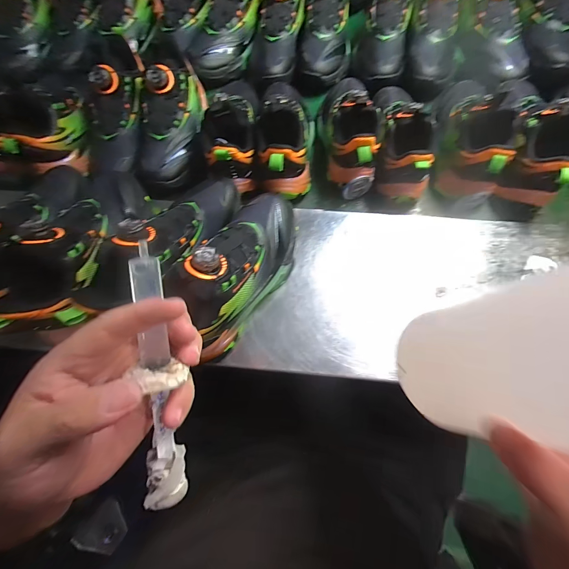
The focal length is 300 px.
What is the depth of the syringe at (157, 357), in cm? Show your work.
Edge pixels: (145, 239), (164, 509)
True size across the line of sight ≈ 16.8 cm
Size in the image = √((164 - 145)² + (509 - 239)²) = 271 px
Depth = focal length × true size / size in the image = 300 × 16.8 / 271 = 18.6 cm
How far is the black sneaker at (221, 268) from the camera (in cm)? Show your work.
Edge pixels: (167, 297), (284, 199)
True size across the line of sight ≈ 18.3 cm
Size in the image = √((284 - 167)² + (297 - 199)²) = 153 px
Depth = focal length × true size / size in the image = 300 × 18.3 / 153 = 35.9 cm
